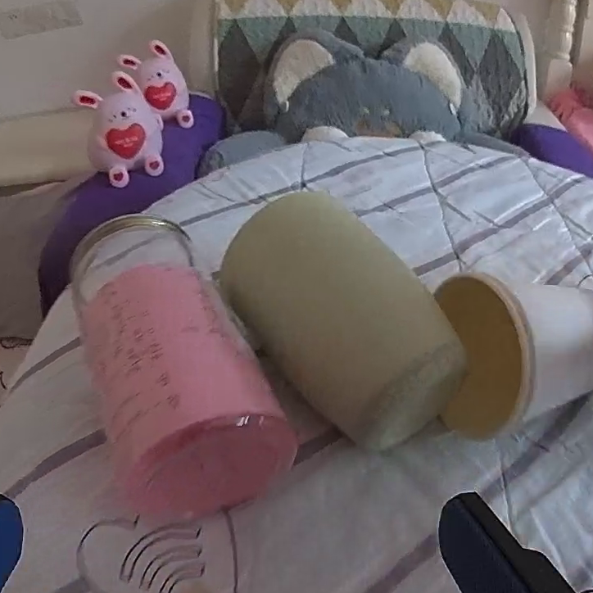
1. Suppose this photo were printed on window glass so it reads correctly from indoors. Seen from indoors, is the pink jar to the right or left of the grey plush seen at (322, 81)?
left
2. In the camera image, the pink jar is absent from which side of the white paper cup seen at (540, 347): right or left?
right
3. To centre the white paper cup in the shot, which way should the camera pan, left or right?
right
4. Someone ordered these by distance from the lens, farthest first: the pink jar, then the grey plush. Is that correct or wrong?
wrong
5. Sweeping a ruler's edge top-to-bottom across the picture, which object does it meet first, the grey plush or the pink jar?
the grey plush
